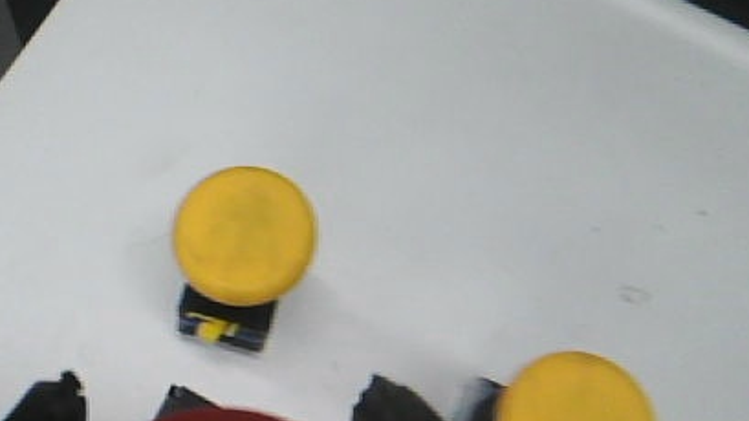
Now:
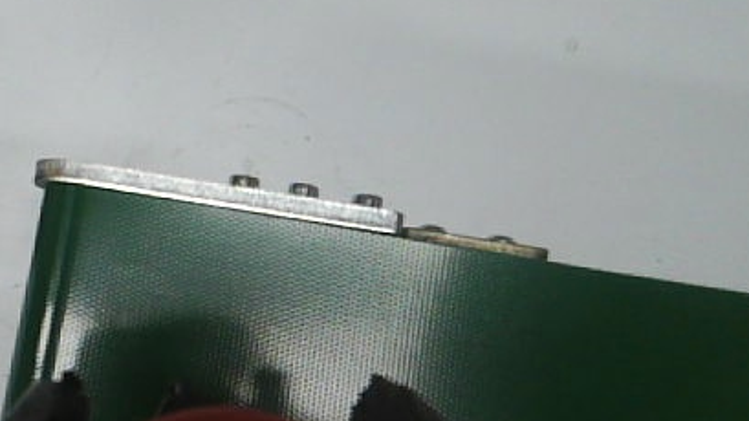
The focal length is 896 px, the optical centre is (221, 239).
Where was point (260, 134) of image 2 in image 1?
out of view
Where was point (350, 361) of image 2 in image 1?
out of view
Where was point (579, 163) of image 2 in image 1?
out of view
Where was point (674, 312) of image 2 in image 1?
out of view
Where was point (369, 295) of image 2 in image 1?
out of view
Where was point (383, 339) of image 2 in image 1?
out of view
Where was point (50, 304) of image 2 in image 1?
out of view
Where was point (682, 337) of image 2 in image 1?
out of view
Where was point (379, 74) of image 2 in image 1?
out of view
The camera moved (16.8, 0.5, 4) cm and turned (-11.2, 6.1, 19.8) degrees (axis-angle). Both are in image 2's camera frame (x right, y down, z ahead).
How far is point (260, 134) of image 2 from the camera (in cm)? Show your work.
In image 1: out of view, so can't triangulate
Depth by eye ≈ 27.0 cm
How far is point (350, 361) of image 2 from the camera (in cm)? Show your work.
In image 1: out of view, so can't triangulate
Depth by eye ≈ 19.2 cm
